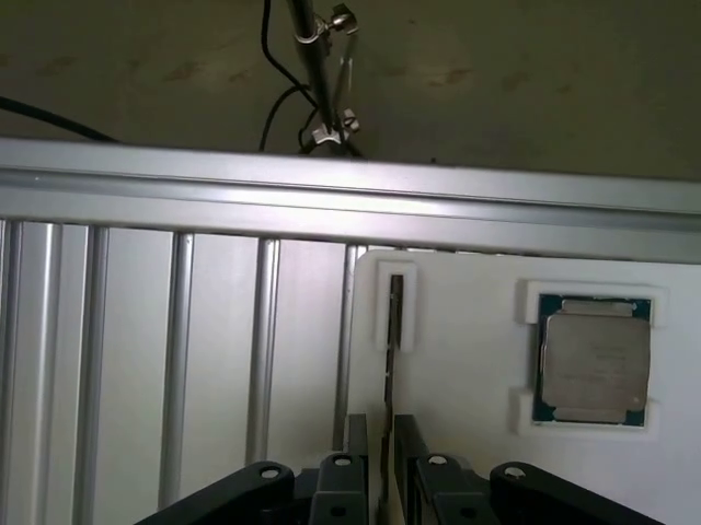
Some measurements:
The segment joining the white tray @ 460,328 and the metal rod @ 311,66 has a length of 328 millimetres.
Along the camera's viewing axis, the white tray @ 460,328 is 186 millimetres out.
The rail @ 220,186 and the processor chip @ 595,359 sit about 175 millimetres from each other.
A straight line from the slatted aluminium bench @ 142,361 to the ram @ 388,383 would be 111 millimetres long.
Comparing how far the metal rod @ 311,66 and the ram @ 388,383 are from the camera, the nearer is the ram.
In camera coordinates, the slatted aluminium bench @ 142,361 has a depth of 194 millimetres.
